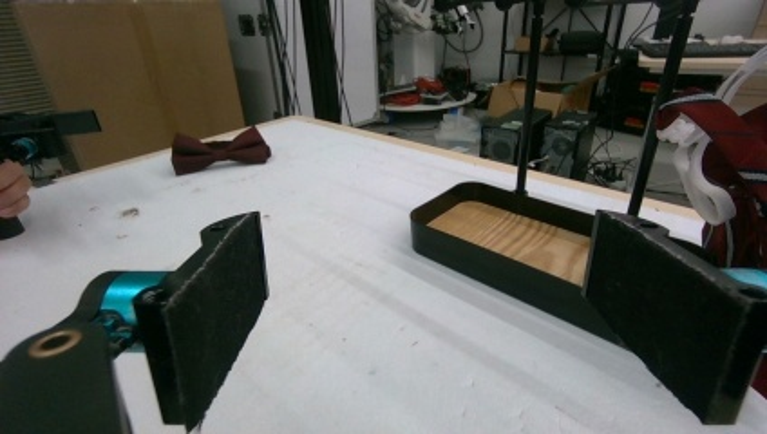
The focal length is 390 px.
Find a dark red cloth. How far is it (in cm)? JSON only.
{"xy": [196, 154], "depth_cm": 51.5}
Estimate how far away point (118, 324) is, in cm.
6.6
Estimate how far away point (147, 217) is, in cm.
41.1
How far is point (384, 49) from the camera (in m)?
3.099
